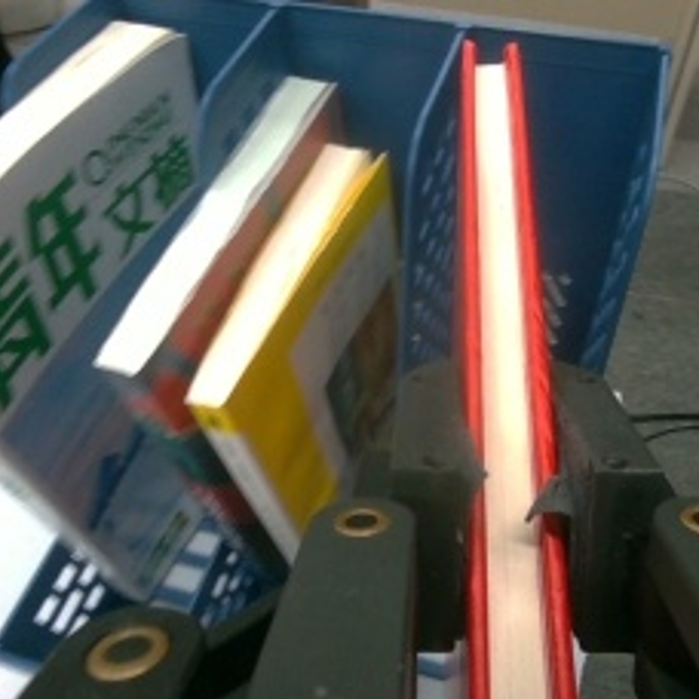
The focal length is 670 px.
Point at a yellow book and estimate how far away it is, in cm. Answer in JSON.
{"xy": [292, 390], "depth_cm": 27.9}
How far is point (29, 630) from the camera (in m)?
0.33
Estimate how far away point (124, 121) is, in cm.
28.8
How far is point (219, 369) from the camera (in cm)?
23.5
